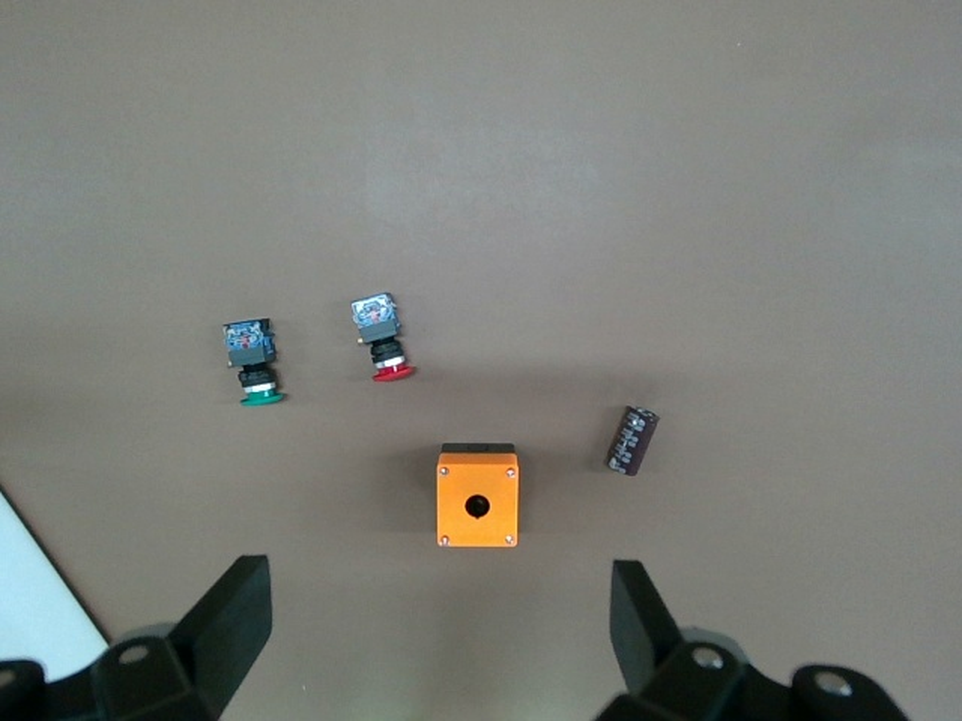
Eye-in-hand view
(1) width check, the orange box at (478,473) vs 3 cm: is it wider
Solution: Yep.
